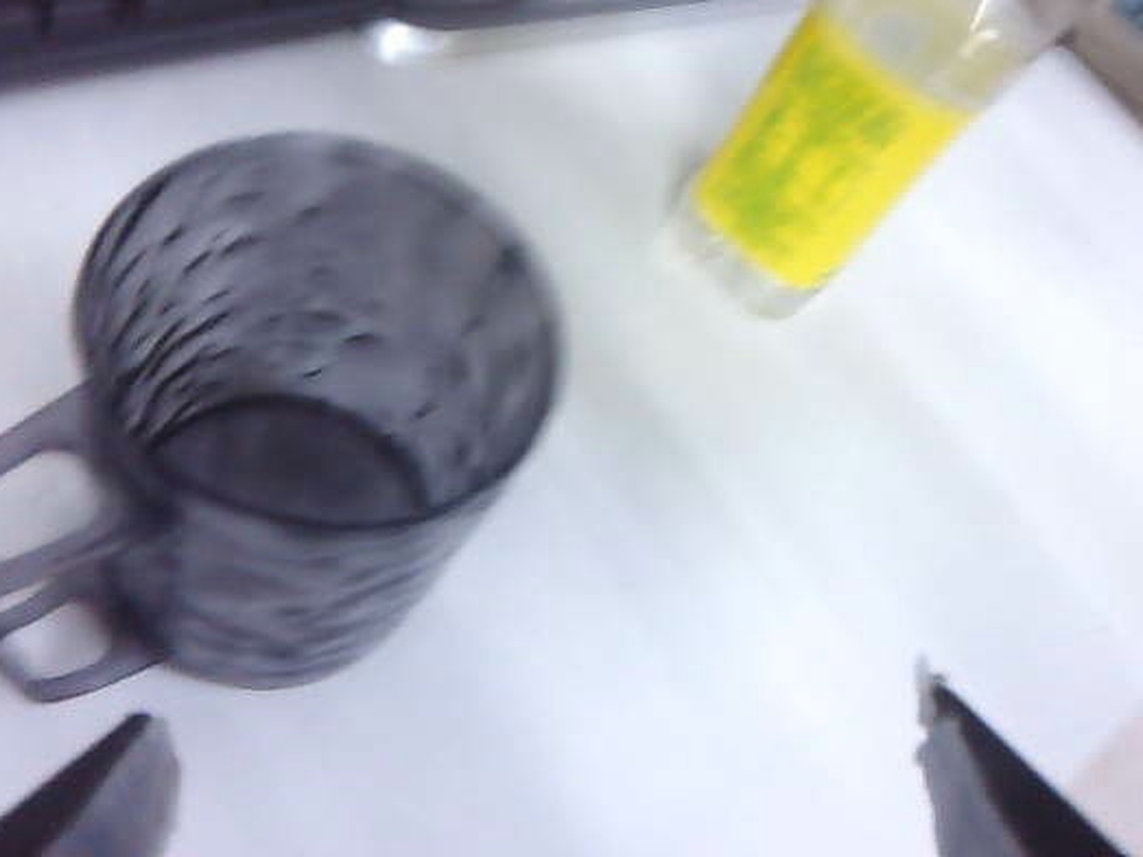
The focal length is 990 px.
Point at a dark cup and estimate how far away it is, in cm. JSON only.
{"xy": [315, 331], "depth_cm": 23.6}
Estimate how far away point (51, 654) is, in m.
0.205
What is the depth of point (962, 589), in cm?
30.9
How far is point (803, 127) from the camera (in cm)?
27.6
